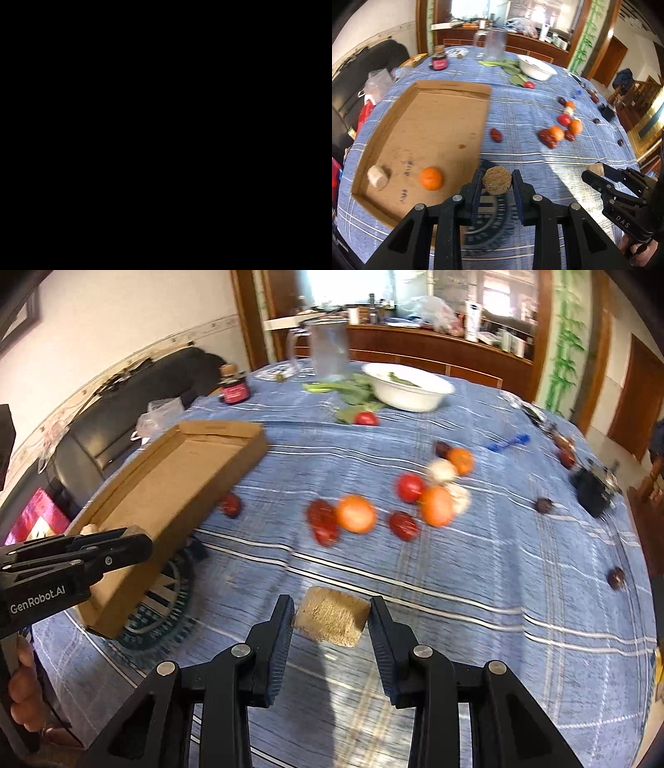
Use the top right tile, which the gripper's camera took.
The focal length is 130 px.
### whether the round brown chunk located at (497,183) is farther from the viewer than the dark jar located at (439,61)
no

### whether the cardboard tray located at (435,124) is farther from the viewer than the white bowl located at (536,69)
no

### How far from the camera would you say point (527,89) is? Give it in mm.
327

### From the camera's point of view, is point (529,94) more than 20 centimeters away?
yes

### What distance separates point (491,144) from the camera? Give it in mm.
226

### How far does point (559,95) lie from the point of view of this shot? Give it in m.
0.367

